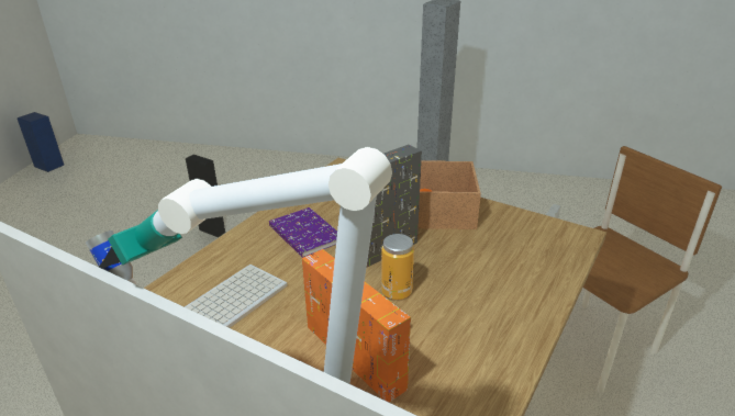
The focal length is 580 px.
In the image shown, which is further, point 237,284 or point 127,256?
point 237,284

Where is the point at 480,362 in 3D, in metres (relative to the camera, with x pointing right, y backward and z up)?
(0.242, -1.213, -0.332)

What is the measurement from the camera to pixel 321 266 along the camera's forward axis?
118.7 cm

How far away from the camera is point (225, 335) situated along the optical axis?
81.5 centimetres

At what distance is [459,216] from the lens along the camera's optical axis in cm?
163.9

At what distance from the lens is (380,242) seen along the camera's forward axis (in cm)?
149.9

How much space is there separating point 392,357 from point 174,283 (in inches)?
26.17

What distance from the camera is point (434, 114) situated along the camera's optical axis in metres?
2.664

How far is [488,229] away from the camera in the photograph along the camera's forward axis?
5.434 feet

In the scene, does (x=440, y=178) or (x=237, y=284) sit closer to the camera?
(x=237, y=284)

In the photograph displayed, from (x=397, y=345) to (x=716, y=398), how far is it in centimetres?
189.5

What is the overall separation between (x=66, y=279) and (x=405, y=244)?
0.690m

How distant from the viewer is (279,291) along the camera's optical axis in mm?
1424

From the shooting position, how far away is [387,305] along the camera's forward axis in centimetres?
107.9

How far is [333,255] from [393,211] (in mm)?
213

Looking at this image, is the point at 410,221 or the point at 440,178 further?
the point at 440,178

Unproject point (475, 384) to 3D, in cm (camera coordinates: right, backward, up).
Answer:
(22.1, -116.2, -36.3)
